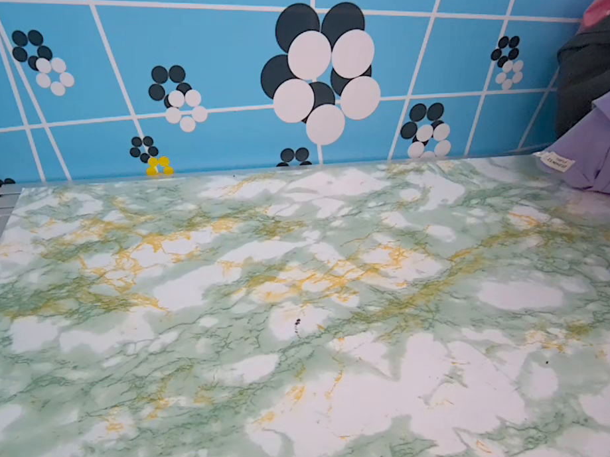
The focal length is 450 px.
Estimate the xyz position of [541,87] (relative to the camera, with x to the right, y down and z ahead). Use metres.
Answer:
(0.330, -0.182, 0.696)

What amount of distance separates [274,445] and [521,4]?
0.59 meters

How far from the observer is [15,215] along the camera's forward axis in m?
0.52

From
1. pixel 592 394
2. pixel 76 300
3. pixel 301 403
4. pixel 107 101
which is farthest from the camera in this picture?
pixel 107 101

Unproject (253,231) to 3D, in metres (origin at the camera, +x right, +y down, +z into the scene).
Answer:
(-0.062, 0.005, 0.530)

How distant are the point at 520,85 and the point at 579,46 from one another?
10.1 cm

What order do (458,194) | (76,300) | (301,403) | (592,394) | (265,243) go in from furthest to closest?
1. (458,194)
2. (265,243)
3. (76,300)
4. (592,394)
5. (301,403)

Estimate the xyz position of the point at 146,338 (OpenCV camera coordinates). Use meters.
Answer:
(-0.148, 0.096, 0.396)

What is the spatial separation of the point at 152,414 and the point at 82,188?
34.4 centimetres

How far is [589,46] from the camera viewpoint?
0.58 m

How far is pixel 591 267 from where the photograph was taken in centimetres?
51.6

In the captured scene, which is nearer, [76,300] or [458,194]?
[76,300]

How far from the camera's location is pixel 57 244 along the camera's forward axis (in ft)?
1.59

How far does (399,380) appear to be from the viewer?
1.282 feet

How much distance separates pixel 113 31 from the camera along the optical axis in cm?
52.7

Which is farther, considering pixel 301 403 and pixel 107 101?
pixel 107 101

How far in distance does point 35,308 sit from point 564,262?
557 millimetres

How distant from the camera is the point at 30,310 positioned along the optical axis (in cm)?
40.7

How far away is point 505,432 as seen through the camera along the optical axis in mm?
363

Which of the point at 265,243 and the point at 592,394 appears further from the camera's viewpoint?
the point at 265,243

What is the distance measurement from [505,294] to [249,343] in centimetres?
26.8

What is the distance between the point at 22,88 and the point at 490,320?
58.8 centimetres

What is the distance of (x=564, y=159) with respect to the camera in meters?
0.61
